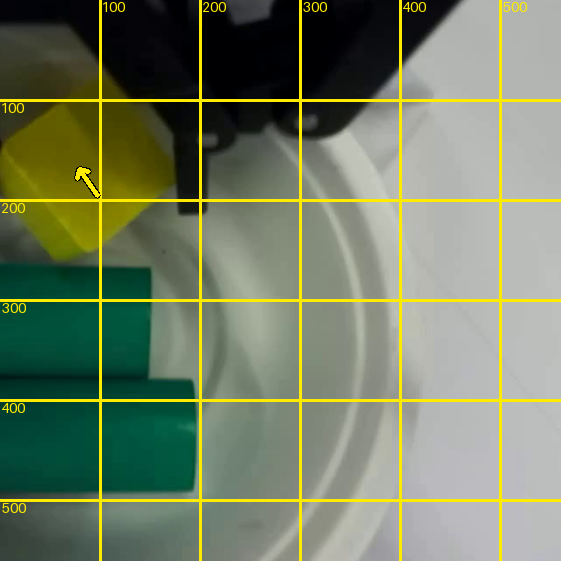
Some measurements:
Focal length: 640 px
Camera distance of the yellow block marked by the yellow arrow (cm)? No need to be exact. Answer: I'd estimate 15 cm.
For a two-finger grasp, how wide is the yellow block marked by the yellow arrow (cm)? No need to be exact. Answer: Probably around 4 cm.
